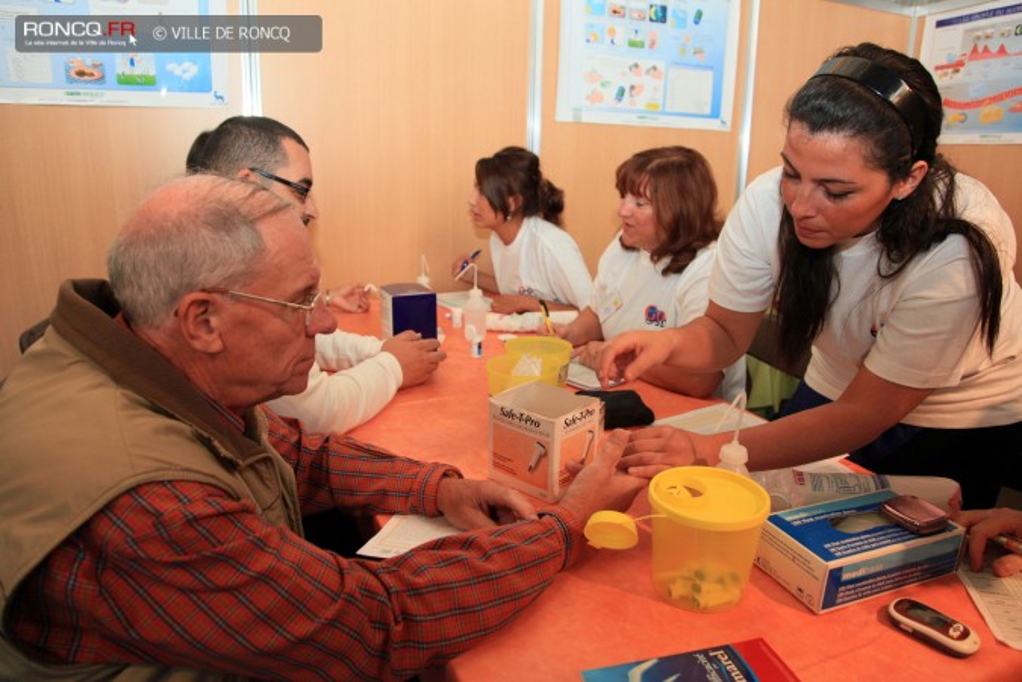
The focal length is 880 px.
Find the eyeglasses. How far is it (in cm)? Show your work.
Position in the image: (300, 306)
Endpoints: (202, 290), (324, 308)
Apparent size = √((324 - 202)² + (308 - 290)²) = 123 px
Physical size ≈ 14.0 cm
Distance = focal length × physical size / apparent size = 880 × 14.0 / 123 = 100.2 cm
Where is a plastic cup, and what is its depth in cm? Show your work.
Position in the image: (704, 535)
Endpoints: (698, 611), (710, 467)
Apparent size = √((710 - 698)² + (611 - 467)²) = 144 px
Physical size ≈ 15.0 cm
Distance = focal length × physical size / apparent size = 880 × 15.0 / 144 = 91.7 cm
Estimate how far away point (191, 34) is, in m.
2.334
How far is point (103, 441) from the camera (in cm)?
79.8
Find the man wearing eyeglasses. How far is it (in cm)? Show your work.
Position in the image: (335, 350)
Endpoints: (238, 117), (377, 411)
Apparent size = √((377 - 238)² + (411 - 117)²) = 325 px
Physical size ≈ 61.1 cm
Distance = focal length × physical size / apparent size = 880 × 61.1 / 325 = 165.4 cm
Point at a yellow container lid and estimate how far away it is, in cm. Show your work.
Position in the image: (709, 499)
Endpoints: (650, 490), (769, 508)
Apparent size = √((769 - 650)² + (508 - 490)²) = 120 px
Physical size ≈ 12.6 cm
Distance = focal length × physical size / apparent size = 880 × 12.6 / 120 = 92.4 cm
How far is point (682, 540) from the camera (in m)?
0.916
